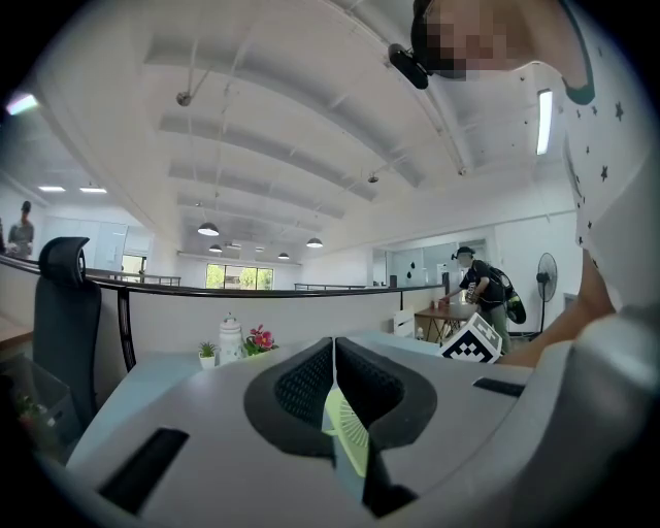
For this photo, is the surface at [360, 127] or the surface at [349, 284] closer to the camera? the surface at [360, 127]
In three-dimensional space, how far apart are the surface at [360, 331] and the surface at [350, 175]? approx. 387 centimetres
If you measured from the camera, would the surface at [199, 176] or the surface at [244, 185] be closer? the surface at [199, 176]
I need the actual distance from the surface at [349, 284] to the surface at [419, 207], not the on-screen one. approx. 309 centimetres
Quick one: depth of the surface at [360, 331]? approx. 98 centimetres
